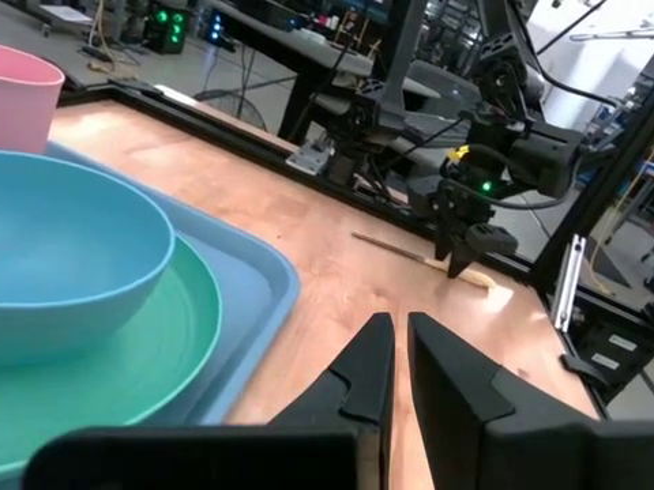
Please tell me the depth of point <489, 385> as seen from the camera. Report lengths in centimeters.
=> 6.6cm
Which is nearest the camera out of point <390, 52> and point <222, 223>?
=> point <222, 223>
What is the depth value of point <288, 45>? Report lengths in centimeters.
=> 110.3cm
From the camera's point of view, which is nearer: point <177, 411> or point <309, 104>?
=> point <177, 411>
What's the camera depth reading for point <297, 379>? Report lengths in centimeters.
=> 34.0cm
